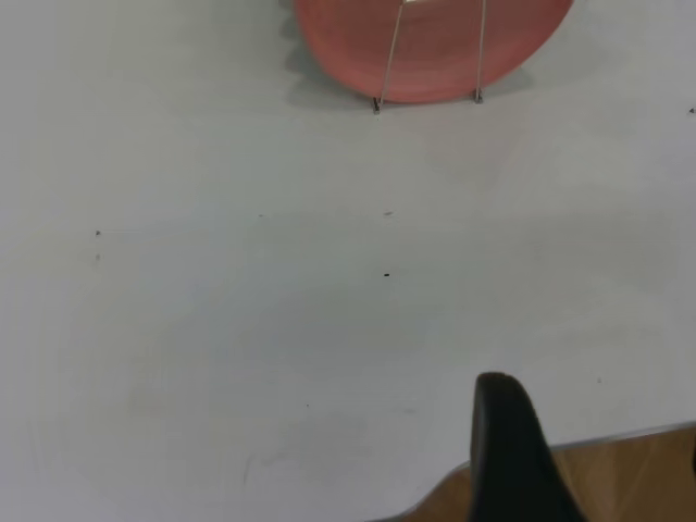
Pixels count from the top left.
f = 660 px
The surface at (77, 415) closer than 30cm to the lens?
no

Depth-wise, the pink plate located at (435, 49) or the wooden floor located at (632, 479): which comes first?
the wooden floor

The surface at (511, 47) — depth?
53.0cm

